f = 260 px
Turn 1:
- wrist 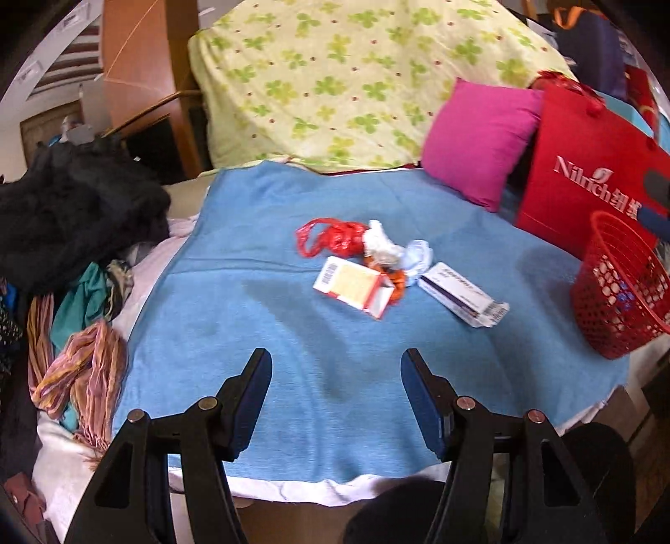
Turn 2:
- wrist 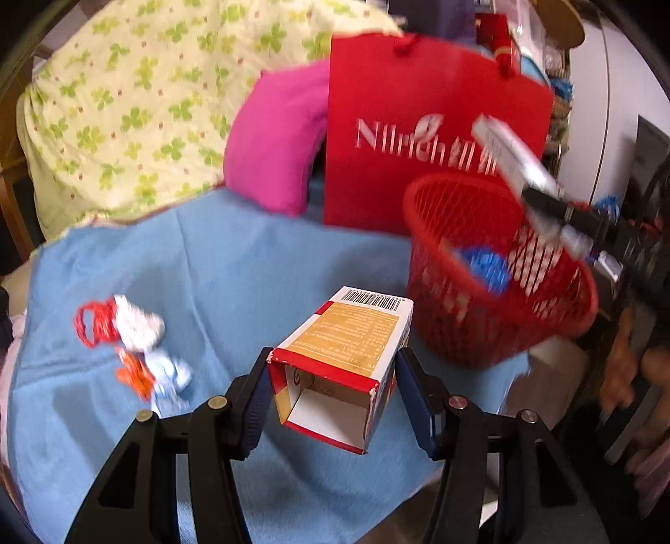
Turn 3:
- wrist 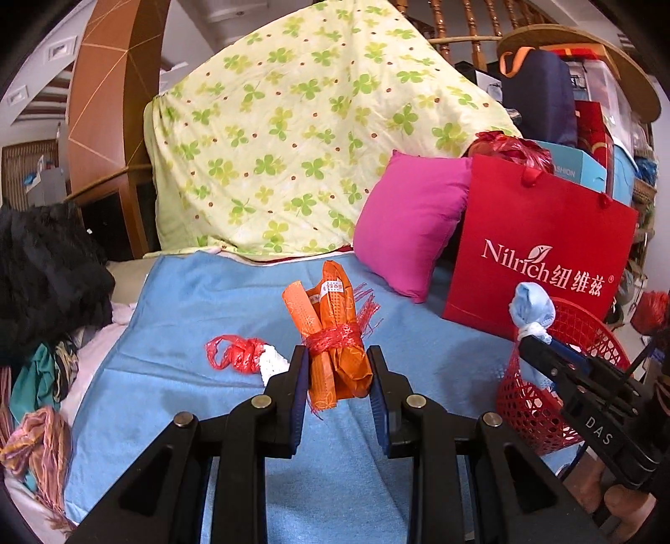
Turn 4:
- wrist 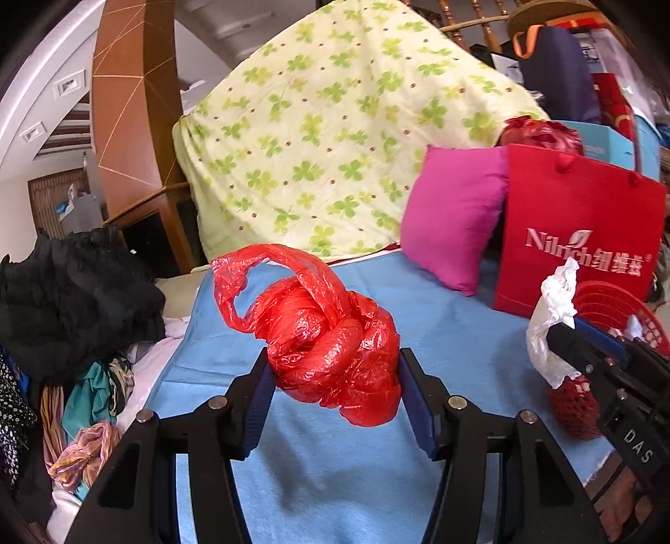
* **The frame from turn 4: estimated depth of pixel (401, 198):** 98.2 cm
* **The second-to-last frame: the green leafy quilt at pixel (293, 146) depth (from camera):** 97.2 cm
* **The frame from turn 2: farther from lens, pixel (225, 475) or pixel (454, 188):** pixel (454, 188)
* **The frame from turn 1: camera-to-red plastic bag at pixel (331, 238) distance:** 39.5 cm
